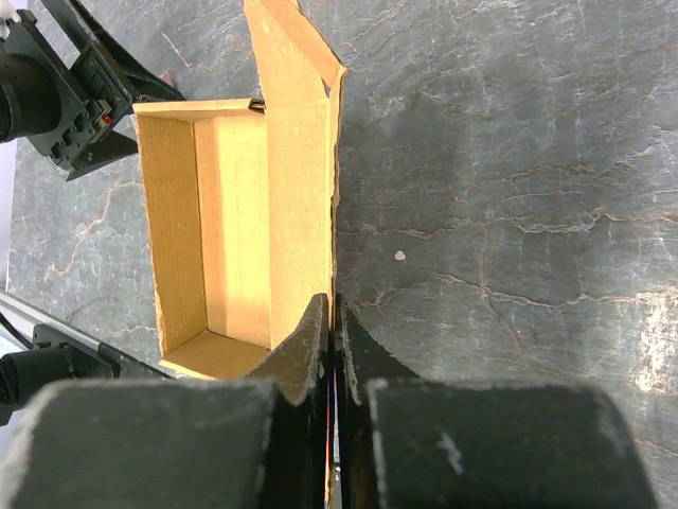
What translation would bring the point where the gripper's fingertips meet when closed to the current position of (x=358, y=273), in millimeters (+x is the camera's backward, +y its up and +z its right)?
(-134, 6, 17)

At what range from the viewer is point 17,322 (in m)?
0.595

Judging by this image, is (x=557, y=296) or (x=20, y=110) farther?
(x=20, y=110)

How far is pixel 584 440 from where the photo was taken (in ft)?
0.102

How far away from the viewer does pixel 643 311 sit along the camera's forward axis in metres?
0.196

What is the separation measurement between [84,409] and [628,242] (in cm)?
23.4

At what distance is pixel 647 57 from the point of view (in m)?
0.197

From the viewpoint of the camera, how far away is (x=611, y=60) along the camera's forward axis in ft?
0.673

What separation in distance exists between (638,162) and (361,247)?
15.9cm

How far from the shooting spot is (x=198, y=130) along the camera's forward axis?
283 millimetres

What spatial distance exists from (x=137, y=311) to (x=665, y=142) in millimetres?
447

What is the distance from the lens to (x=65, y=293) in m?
0.518

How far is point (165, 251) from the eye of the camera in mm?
283

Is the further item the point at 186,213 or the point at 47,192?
the point at 47,192

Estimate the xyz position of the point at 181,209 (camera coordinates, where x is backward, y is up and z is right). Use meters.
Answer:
(-0.287, 0.032, -0.108)

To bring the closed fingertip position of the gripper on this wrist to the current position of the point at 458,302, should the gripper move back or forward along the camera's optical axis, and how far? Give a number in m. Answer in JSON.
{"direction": "forward", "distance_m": 0.096}

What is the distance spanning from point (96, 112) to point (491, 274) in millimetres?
303

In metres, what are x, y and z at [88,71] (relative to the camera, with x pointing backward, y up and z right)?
(-0.307, 0.138, -0.187)

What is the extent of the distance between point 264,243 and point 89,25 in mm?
215

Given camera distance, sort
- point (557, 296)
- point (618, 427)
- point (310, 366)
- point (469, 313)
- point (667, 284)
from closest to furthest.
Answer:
point (618, 427), point (310, 366), point (667, 284), point (557, 296), point (469, 313)

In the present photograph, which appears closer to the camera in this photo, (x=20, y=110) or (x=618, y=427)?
(x=618, y=427)

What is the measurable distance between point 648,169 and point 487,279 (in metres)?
0.093

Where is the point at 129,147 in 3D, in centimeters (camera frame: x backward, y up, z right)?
(-41.5, 10.8, -20.9)

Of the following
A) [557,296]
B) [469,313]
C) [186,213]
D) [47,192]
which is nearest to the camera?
[557,296]

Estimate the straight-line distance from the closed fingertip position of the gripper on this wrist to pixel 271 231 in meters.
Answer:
0.122

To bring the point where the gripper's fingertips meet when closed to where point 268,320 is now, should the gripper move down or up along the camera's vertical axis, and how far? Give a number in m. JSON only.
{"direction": "down", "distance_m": 0.028}

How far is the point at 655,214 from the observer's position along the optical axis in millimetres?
195
